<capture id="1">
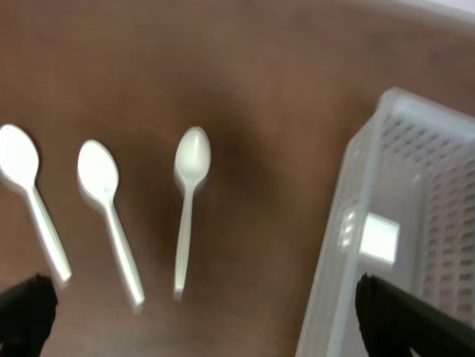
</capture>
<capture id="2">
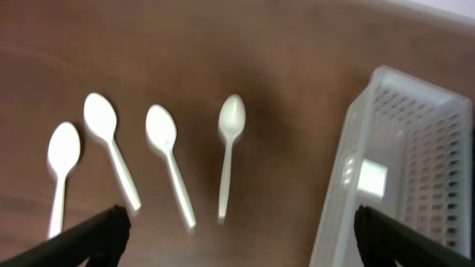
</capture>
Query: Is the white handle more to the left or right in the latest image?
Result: left
